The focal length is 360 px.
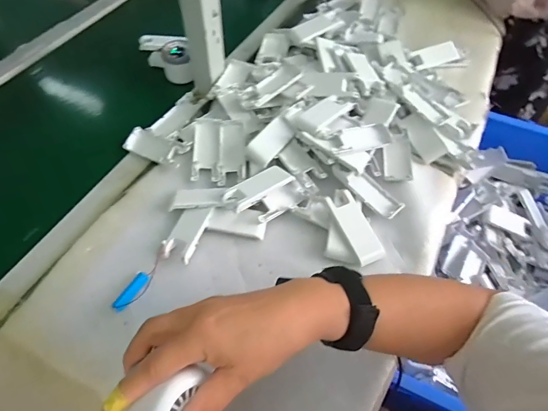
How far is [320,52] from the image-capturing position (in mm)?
596

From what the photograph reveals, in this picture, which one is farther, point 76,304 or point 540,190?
point 540,190

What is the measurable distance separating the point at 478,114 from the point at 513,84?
308mm

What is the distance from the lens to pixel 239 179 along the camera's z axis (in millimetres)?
509

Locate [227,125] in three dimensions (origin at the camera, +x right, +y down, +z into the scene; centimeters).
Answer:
(-7.1, -12.1, 53.8)

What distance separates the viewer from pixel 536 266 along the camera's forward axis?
64.2 cm

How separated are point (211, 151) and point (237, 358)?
34.2 cm

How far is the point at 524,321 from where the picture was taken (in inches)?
11.02

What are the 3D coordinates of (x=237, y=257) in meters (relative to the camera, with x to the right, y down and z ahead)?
(-0.048, 0.066, 0.462)

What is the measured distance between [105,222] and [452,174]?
50.1cm

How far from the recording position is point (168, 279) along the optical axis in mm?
431

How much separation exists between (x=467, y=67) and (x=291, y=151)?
15.26 inches

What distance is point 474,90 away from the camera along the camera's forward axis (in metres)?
0.631

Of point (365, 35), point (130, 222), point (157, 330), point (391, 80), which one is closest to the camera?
point (157, 330)

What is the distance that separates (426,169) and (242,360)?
41.0 cm

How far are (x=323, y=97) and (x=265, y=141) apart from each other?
126mm

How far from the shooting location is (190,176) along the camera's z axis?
20.02 inches

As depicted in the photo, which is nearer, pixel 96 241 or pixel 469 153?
pixel 96 241

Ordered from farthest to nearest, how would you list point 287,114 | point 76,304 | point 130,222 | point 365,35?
point 365,35
point 287,114
point 130,222
point 76,304

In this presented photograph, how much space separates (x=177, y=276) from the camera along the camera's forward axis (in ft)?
1.428

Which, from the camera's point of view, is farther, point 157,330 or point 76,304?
point 76,304

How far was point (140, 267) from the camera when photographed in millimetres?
443

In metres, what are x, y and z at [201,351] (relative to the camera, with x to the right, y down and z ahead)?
(-0.049, 0.098, 0.241)
